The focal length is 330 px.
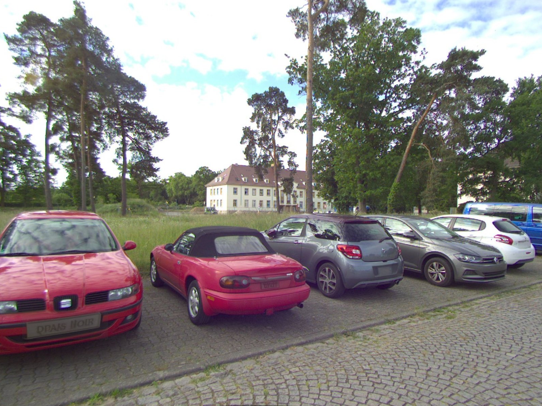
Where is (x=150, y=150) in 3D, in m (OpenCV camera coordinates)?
(-17.13, -7.24, 46.84)

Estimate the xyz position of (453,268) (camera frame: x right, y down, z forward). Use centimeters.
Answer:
(376, 130, 704)

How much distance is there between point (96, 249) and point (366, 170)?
139 feet

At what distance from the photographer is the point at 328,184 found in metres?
76.5

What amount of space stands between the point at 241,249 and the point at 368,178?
141 ft

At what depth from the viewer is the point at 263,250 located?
5.06 meters

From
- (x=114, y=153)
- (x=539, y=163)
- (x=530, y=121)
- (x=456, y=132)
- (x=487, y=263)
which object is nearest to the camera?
(x=487, y=263)

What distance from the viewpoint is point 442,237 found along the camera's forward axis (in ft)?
24.6

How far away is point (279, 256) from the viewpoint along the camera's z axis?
4774 mm

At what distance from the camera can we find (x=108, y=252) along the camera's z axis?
4.18m

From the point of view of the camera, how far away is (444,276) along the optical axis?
7.17 metres

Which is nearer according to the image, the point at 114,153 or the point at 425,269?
the point at 425,269

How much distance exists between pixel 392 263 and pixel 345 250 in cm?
97

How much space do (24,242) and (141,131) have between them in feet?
151

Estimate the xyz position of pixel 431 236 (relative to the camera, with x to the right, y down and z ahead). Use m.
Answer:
(3.61, 0.73, 7.65)

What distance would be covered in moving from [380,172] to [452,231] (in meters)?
39.2

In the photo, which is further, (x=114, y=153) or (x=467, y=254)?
(x=114, y=153)

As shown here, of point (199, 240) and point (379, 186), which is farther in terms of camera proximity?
point (379, 186)

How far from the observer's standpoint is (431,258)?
7.46 m

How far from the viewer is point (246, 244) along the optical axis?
5326 millimetres

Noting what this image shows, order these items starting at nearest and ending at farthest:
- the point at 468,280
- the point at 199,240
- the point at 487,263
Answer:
1. the point at 199,240
2. the point at 487,263
3. the point at 468,280

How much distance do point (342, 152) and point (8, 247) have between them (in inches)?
1791

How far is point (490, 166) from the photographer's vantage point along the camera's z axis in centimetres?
4586
